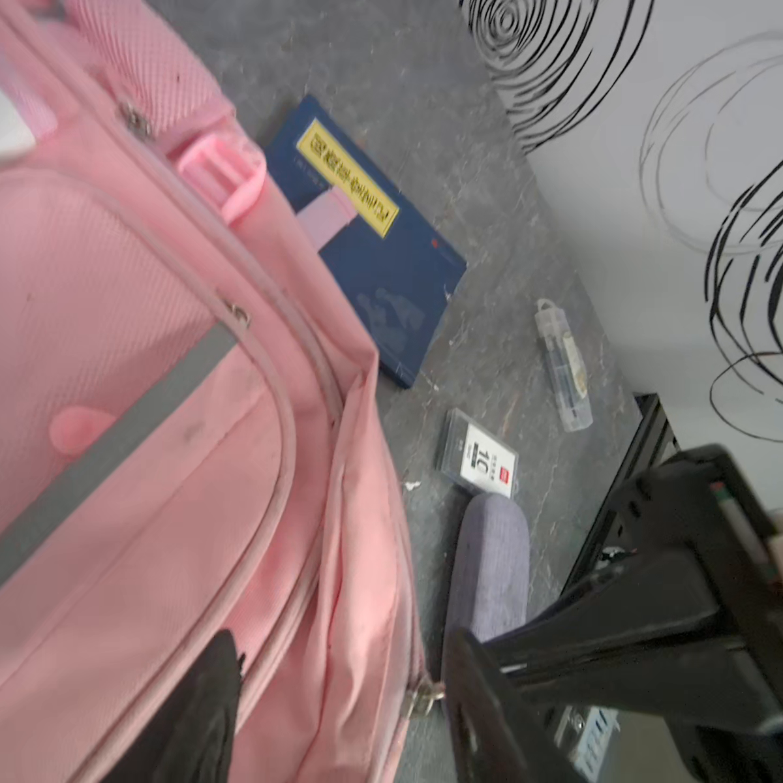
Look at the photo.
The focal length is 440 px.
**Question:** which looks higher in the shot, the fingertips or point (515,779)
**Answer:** the fingertips

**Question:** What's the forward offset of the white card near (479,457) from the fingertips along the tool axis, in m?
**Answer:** around 0.251 m

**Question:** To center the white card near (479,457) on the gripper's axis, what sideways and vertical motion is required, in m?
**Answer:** right: 0.118 m, down: 0.122 m

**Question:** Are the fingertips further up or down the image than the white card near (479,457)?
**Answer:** down

